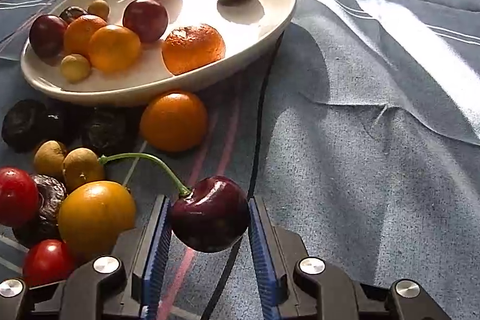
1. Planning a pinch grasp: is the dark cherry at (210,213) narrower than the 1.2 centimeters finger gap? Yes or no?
no
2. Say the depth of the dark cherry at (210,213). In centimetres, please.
roughly 10.8 centimeters
